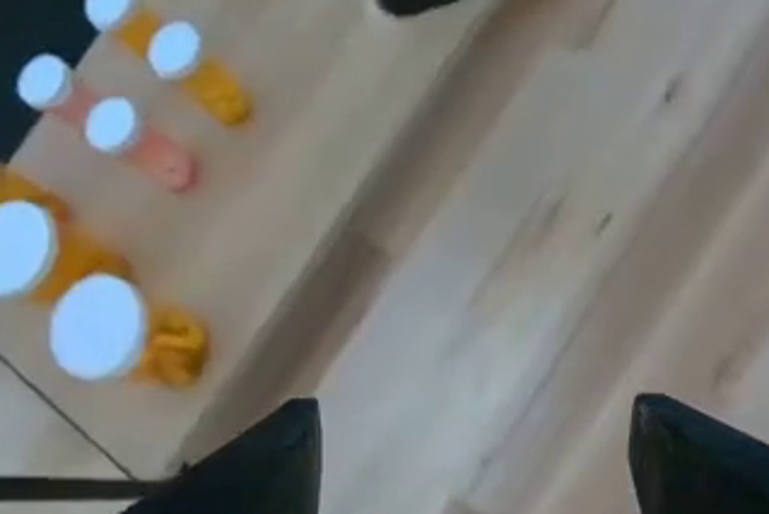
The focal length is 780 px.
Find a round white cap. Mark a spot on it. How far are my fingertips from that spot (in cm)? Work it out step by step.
Where the fingertips would meet: at (475, 434), depth ≈ 11.0 cm
Round white cap: at (97, 334), depth ≈ 33.2 cm
Ahead = object depth - fingertip depth = 33.2 - 11.0 = 22.2 cm
Right of the fingertips ≈ -14.0 cm
Down from the fingertips ≈ -0.3 cm
Straight-line distance = √(ahead² + right² + down²) = √(22.2² + (-14.0)² + (-0.3)²) = 26.2 cm
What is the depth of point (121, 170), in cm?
43.3
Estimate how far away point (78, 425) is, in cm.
40.4
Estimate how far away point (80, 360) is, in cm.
33.1
